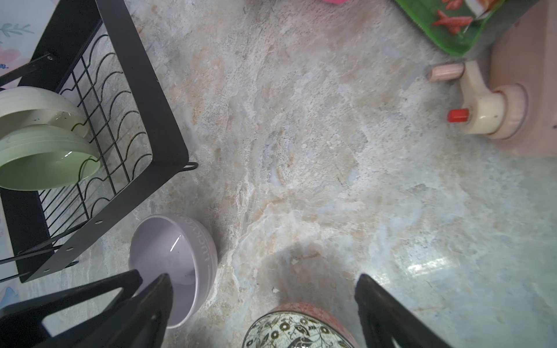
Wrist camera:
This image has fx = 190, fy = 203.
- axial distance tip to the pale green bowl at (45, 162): 22.8 cm
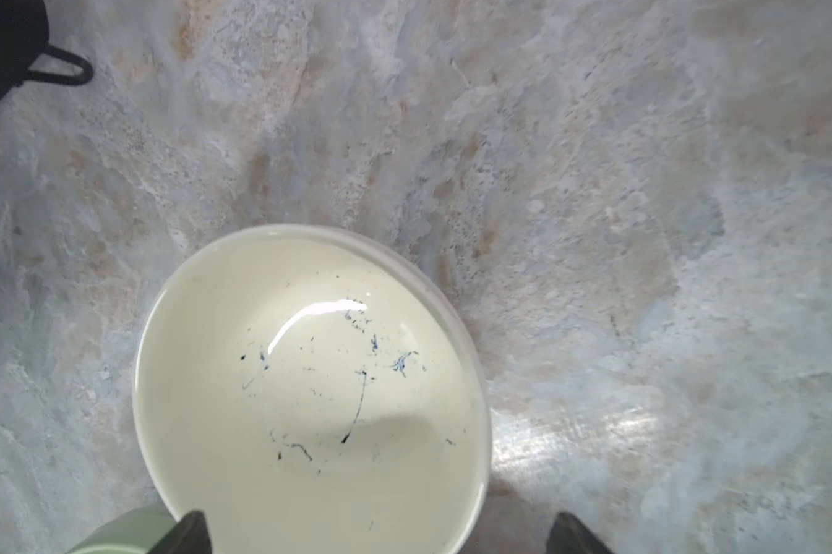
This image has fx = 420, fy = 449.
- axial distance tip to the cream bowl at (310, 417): 7.5 cm
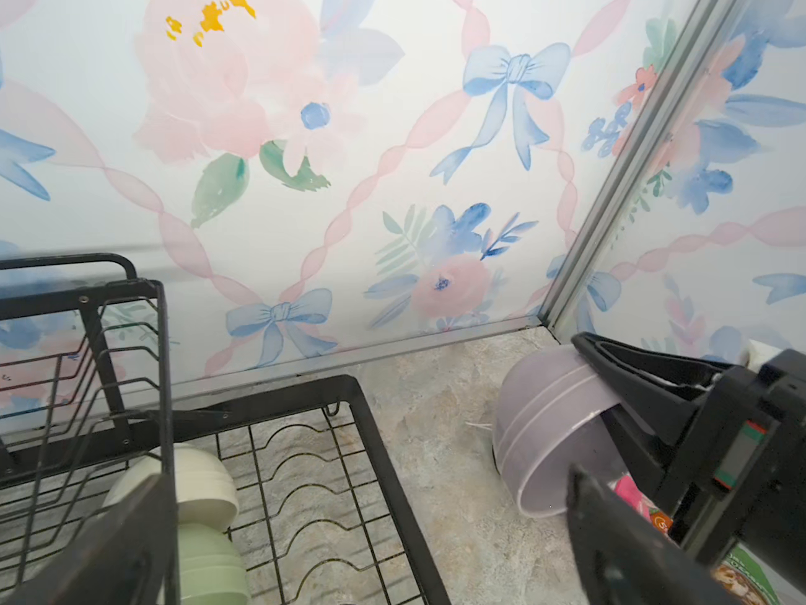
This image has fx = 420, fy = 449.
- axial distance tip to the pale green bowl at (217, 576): 11.2 cm
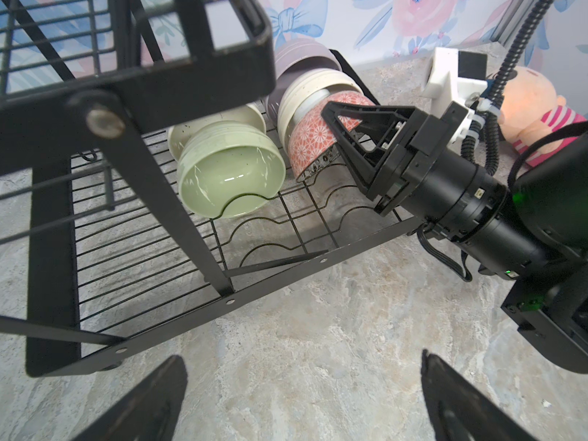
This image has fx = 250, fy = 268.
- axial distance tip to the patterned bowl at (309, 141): 18.3 cm
